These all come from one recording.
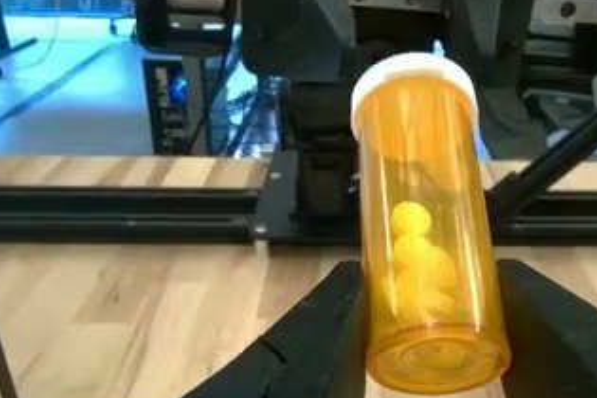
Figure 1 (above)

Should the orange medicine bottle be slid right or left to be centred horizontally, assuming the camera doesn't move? left
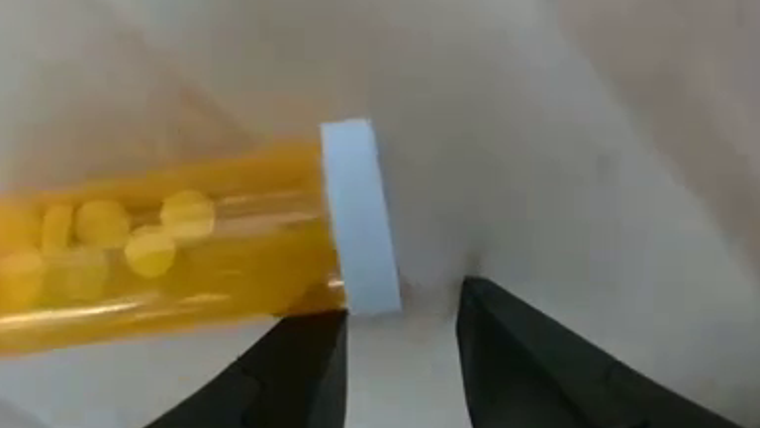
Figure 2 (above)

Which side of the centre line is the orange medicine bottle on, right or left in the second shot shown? left
